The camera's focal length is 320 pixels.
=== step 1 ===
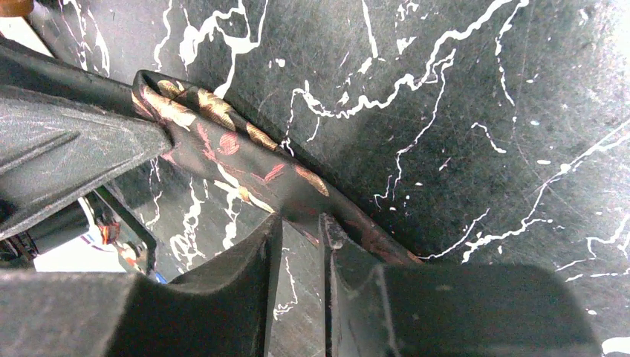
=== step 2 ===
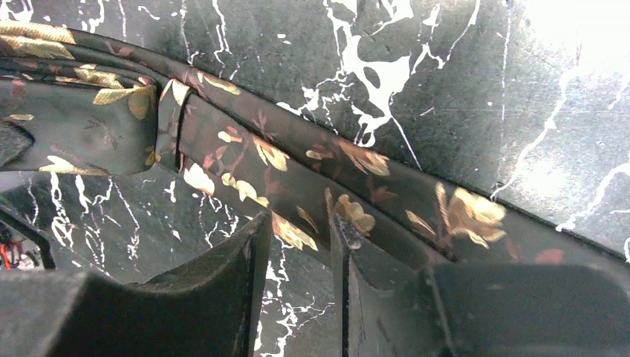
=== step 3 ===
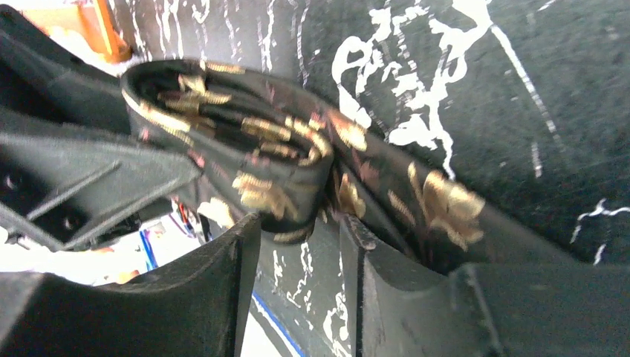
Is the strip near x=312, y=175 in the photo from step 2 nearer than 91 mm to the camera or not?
no
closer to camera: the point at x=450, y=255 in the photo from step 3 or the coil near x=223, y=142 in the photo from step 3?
the point at x=450, y=255 in the photo from step 3
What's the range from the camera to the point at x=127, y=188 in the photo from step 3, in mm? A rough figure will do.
approx. 157 mm
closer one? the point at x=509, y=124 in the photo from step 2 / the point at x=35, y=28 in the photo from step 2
the point at x=509, y=124 in the photo from step 2
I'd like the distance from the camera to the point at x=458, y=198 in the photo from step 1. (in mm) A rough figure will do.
approx. 116 mm
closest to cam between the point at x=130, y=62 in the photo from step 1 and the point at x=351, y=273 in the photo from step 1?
the point at x=351, y=273 in the photo from step 1
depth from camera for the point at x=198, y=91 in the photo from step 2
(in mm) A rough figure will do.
approx. 162 mm
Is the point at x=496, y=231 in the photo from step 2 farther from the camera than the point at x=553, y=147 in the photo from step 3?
yes
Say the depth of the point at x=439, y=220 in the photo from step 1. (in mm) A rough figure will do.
approx. 124 mm
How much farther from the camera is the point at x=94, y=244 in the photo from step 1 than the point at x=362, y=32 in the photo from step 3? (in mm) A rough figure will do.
290 mm
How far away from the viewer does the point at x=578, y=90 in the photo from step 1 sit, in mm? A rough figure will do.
approx. 85 mm
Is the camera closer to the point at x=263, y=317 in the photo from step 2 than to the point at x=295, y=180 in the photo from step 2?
no
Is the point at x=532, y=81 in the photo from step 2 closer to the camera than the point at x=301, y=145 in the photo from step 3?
yes
